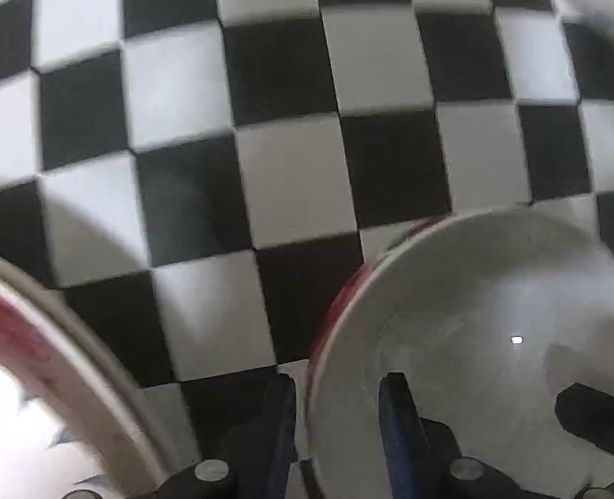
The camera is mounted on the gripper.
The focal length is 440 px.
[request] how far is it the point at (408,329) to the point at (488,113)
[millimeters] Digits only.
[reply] 98
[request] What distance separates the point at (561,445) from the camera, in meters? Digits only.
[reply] 0.146
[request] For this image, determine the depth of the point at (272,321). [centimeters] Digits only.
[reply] 16.8
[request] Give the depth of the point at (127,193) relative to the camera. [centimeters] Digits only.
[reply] 15.7
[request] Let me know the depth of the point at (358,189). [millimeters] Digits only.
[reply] 167
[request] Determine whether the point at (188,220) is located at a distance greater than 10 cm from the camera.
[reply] Yes
